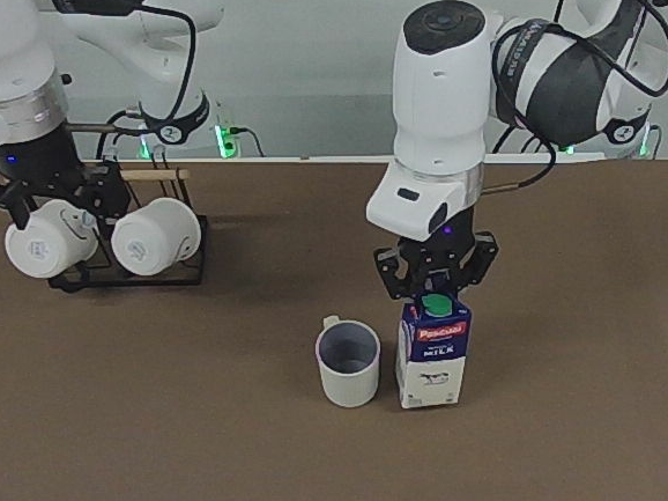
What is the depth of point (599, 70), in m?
0.610
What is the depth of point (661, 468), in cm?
92.6
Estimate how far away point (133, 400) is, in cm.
96.7
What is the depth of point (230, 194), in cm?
120.0
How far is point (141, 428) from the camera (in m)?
0.942
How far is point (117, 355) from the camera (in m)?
1.011
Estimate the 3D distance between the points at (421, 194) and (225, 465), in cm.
47.3
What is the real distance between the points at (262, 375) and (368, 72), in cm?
110.0
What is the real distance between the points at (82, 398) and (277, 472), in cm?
29.4
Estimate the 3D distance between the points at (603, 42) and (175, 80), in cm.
82.7
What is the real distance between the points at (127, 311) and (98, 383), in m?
0.121
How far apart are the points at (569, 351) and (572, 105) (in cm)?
48.8
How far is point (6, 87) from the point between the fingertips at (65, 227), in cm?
23.2
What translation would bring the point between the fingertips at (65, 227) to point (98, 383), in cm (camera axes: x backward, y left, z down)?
-20.4, 5.0, 19.5
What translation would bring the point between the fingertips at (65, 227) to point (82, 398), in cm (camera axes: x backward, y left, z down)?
-18.8, 6.5, 21.4
